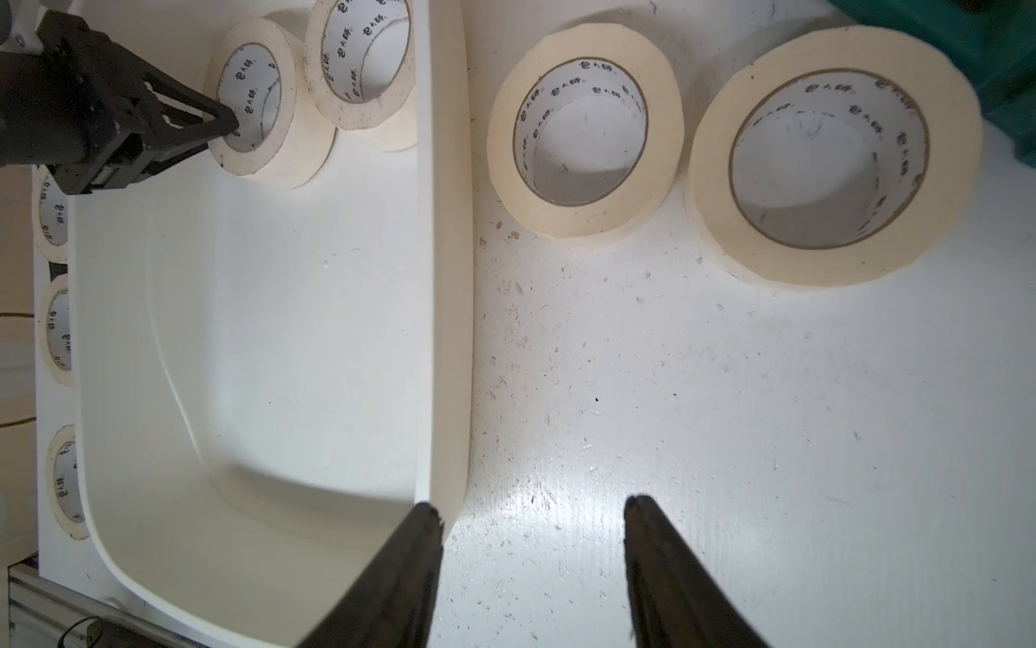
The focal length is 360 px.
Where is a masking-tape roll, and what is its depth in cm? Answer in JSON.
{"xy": [584, 142], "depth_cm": 24.6}
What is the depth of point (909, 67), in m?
0.164
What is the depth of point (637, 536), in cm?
8.9
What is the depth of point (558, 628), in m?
0.255
